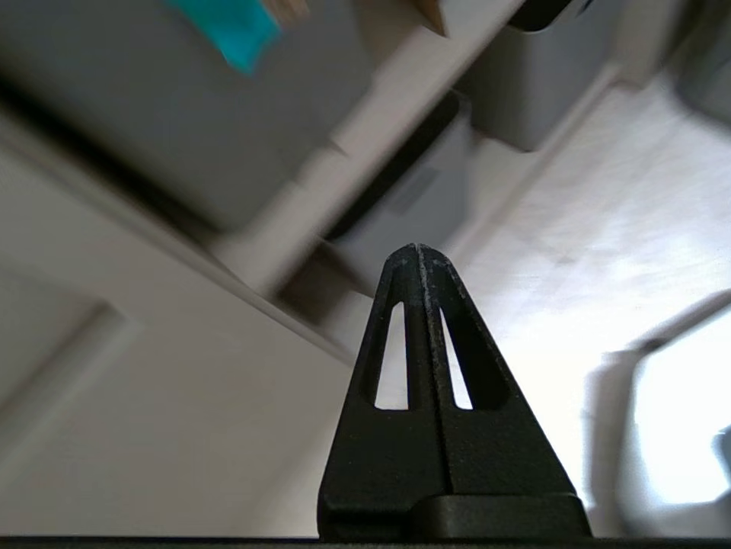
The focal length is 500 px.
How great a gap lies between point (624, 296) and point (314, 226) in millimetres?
582

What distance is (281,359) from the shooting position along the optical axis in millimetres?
579

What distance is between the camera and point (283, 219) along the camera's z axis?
514 mm

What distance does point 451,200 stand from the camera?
30.32 inches

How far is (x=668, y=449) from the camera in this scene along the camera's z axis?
0.555m

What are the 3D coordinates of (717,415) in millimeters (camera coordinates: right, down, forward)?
(381, 152, 533)

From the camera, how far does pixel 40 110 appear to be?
0.322m

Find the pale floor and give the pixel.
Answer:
[617,199]

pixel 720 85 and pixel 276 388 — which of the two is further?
pixel 720 85

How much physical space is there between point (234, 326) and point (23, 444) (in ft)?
0.597

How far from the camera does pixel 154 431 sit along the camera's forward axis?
0.470 meters

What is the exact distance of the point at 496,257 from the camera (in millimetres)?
901

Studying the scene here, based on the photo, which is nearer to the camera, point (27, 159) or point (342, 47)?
point (27, 159)

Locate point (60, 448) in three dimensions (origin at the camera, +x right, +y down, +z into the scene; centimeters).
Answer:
(-23.7, 13.5, 39.0)

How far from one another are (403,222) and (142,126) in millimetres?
397

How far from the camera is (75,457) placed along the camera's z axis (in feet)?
1.340

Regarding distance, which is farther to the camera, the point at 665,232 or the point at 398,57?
the point at 665,232

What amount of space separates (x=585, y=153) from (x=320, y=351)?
63.1cm
